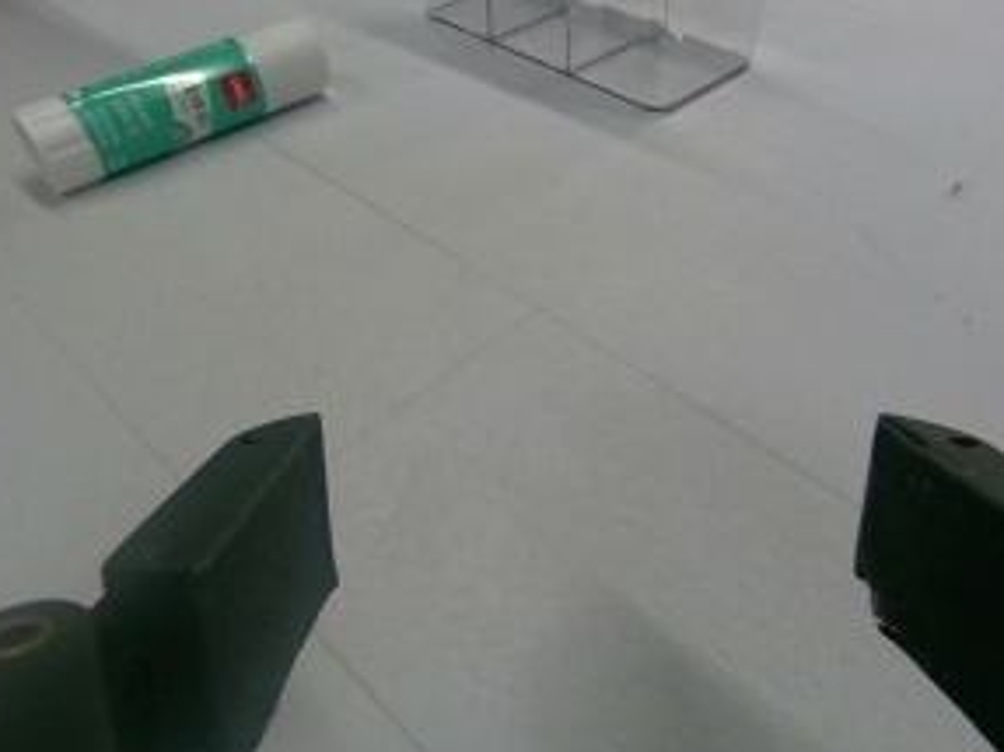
[request] Tell me how far into the scene the glue stick at (138, 113) sits, measured from the camera. Round it. Write numbers in words.
[reply] twenty-three centimetres
[request] Work out how long the glue stick at (138, 113) is. Round it. Write numbers in words.
[reply] ten centimetres
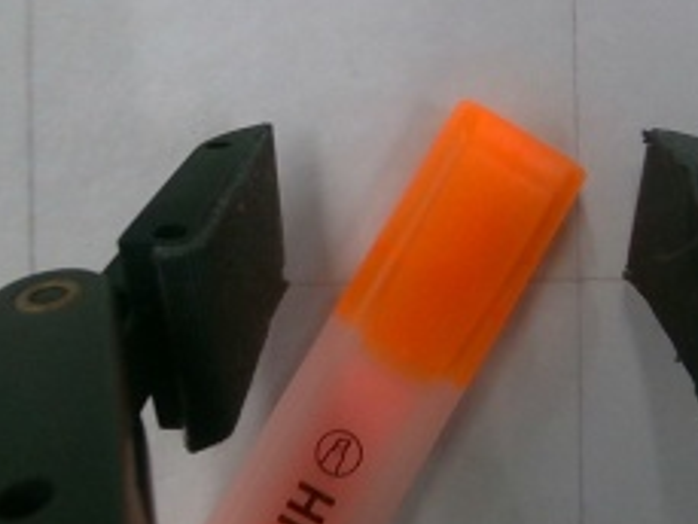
[request] Tell me how far into the scene the orange cap sits, measured from the camera. Round it. Write numbers in words.
[reply] ten centimetres
[request] Work out how long the orange cap is. Round it. Write numbers in words.
[reply] four centimetres
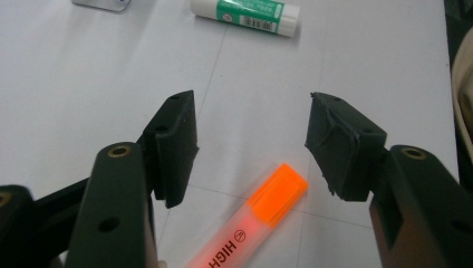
[request] Tell me how far into the scene the glue stick at (264, 15) sits, measured from the camera. Round it. Write numbers in words.
[reply] twenty centimetres
